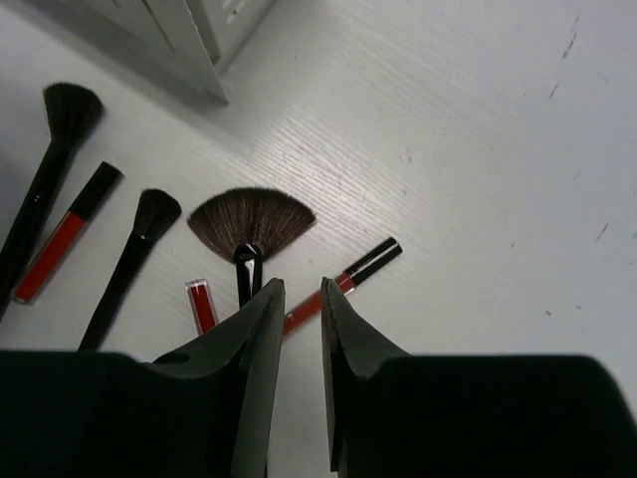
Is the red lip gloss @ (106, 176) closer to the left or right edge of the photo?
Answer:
left
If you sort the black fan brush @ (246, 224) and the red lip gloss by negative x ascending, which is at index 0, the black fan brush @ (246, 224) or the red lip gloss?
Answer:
the black fan brush
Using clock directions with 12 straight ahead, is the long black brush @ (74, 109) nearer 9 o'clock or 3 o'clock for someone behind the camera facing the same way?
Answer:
9 o'clock
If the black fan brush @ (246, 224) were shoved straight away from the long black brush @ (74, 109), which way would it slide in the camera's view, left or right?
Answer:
right
